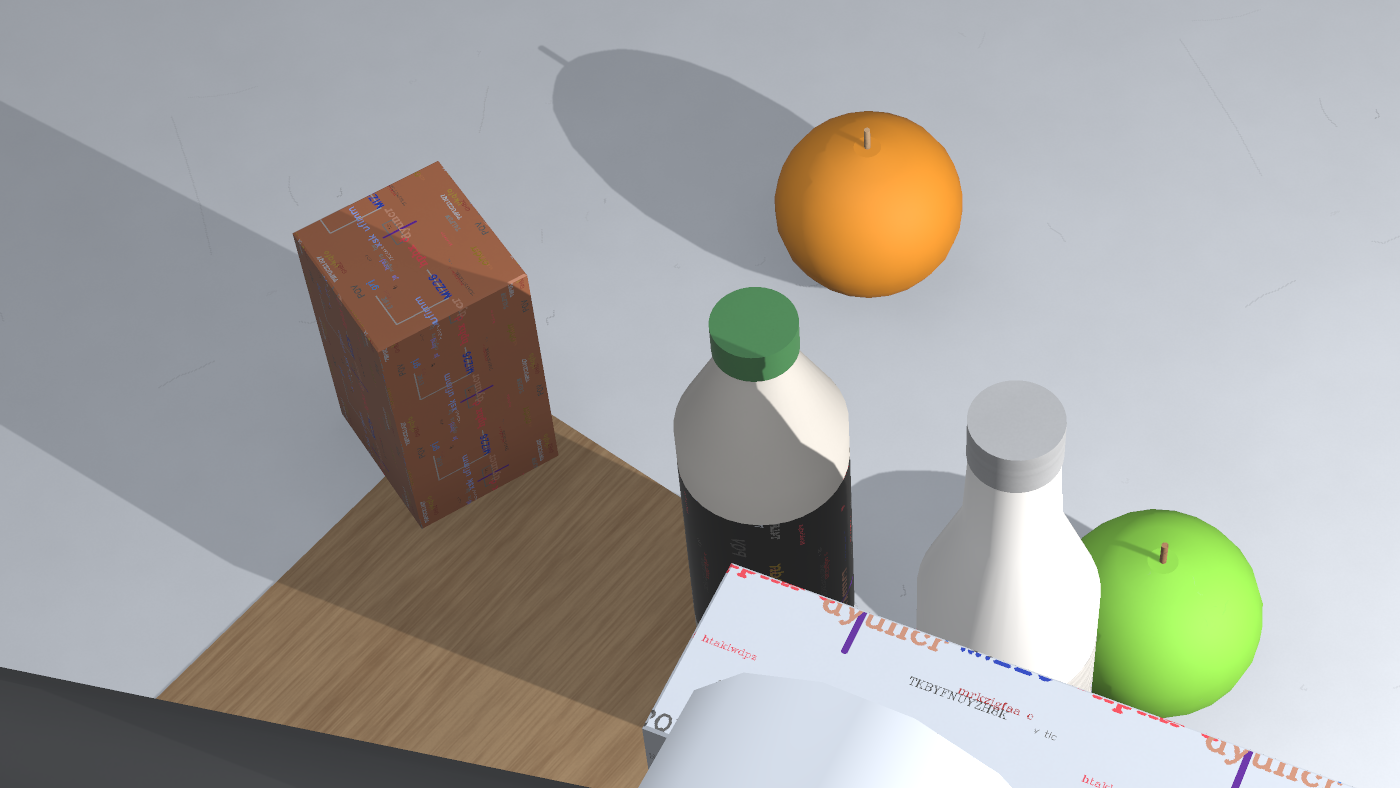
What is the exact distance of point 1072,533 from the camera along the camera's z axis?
907 millimetres

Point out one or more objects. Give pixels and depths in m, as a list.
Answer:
- box (429, 342): 1.044 m

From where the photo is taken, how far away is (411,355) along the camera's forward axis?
3.423 feet

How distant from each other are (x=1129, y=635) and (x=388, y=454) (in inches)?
11.80

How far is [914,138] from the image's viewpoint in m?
1.144

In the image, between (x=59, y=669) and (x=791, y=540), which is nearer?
(x=791, y=540)

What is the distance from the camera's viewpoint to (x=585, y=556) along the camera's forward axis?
1112 mm

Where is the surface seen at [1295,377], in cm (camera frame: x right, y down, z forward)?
(24.0, -0.7, 114.4)

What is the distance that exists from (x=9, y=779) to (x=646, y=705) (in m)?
0.510

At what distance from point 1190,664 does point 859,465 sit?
0.589 feet

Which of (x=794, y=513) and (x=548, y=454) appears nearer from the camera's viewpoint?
(x=794, y=513)

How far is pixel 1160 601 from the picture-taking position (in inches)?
39.56

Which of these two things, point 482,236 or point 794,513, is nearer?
point 794,513

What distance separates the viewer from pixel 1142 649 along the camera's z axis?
100.5 centimetres

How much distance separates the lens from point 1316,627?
1.074m

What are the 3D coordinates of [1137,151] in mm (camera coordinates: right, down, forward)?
(188, -104, 1220)

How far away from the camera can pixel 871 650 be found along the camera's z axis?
27.92 inches

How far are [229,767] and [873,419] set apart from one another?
1.938 feet
